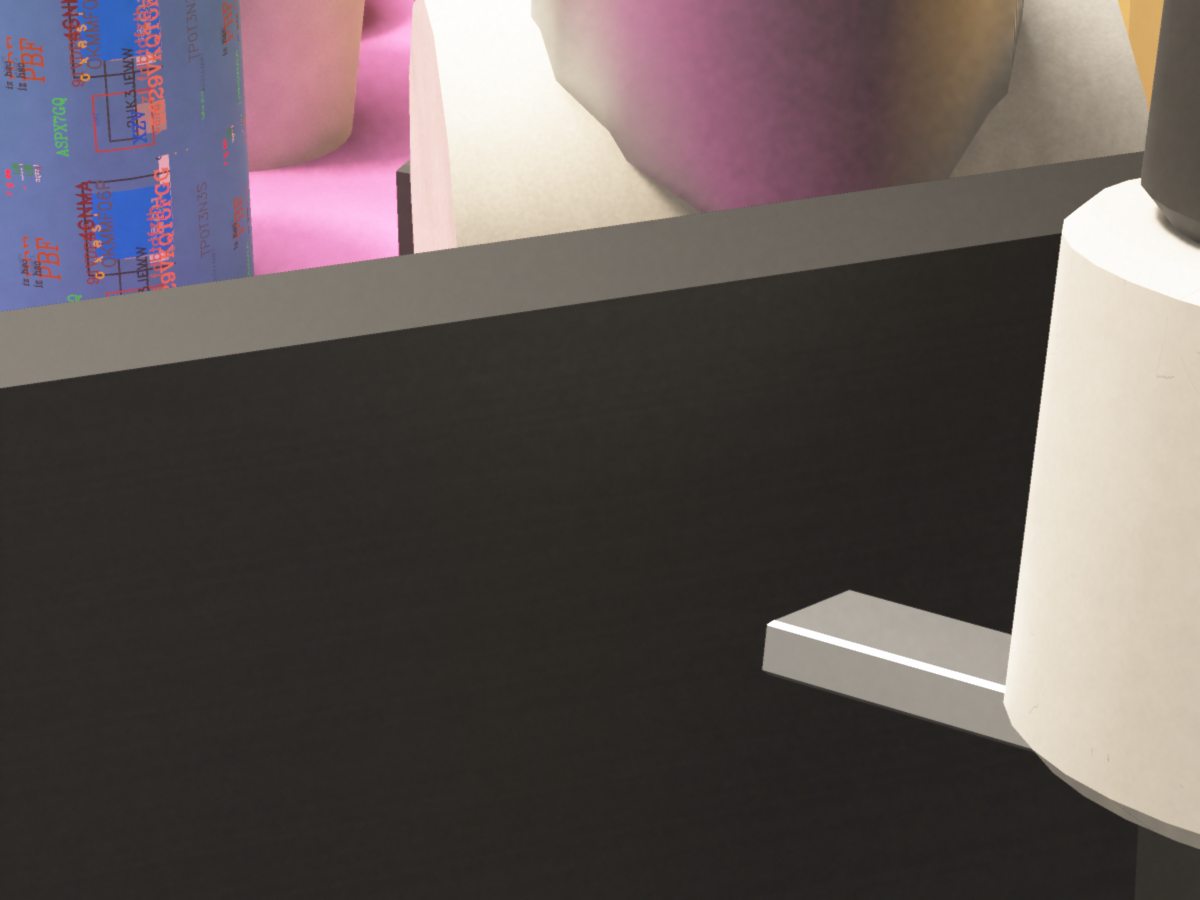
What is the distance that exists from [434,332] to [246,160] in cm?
52.4

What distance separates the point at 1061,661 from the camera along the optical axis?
1.144ft

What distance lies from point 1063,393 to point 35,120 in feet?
1.895

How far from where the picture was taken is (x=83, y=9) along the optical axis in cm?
88.1

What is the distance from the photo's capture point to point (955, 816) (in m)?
0.474

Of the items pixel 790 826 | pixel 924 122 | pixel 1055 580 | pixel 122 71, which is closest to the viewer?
pixel 1055 580

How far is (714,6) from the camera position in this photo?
58.0cm

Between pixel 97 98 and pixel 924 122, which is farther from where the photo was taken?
pixel 97 98

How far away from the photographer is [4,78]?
89.1 centimetres

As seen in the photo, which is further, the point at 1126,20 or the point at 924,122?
the point at 1126,20

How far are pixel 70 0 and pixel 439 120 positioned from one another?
0.934 feet

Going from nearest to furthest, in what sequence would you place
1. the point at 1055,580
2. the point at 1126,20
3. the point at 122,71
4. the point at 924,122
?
the point at 1055,580, the point at 924,122, the point at 122,71, the point at 1126,20

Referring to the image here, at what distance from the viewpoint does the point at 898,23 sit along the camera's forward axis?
585 millimetres

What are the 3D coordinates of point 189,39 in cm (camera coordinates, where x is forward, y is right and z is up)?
(89.7, -9.8, 9.8)

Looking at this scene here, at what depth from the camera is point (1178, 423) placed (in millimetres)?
332

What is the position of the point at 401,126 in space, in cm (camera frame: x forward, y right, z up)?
(106.1, -5.6, 9.2)

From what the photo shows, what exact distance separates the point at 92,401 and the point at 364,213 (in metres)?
0.598

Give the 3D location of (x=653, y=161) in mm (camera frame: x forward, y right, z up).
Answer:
(602, 9, 46)

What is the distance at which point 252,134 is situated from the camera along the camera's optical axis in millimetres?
1025

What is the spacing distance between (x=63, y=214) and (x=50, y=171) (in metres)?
0.011

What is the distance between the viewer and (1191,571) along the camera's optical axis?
1.091 ft

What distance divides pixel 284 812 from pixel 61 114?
0.476m

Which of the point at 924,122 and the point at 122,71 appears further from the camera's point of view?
the point at 122,71
